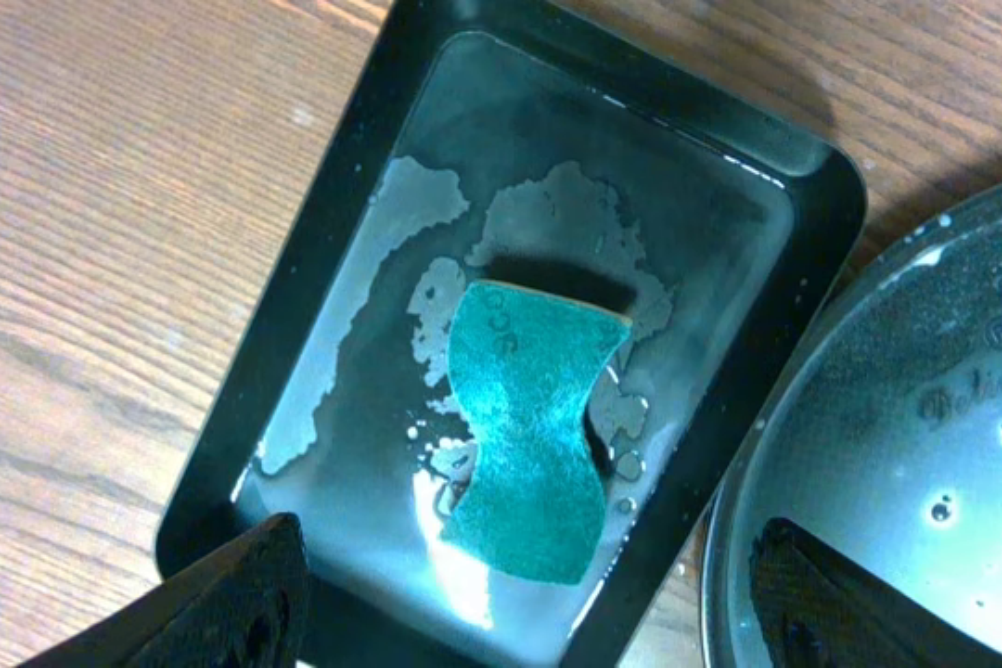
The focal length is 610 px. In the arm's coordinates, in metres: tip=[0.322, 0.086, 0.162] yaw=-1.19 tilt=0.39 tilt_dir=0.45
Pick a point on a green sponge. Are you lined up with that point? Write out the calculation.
Green sponge: pixel (535, 342)
Spot straight below the gripper: (539, 396)
Offset right in the image ≈ -0.001 m
Offset up in the image ≈ 0.021 m
Image right, in the arm's axes = (cos(yaw), sin(yaw)) = (cos(-1.19), sin(-1.19)) = (0.372, -0.928)
Image up, in the arm's axes = (-sin(yaw), cos(yaw)) = (0.928, 0.372)
Move = offset right * image right + offset up * image up = -0.001 * (0.372, -0.928) + 0.021 * (0.928, 0.372) = (0.019, 0.009) m
New position = tip + move = (0.322, 0.086) + (0.019, 0.009) = (0.341, 0.095) m
Distance to move = sqrt(0.019^2 + 0.009^2) = 0.021 m
Lined up (within 0.02 m)? 0.021 >= 0.02, so no
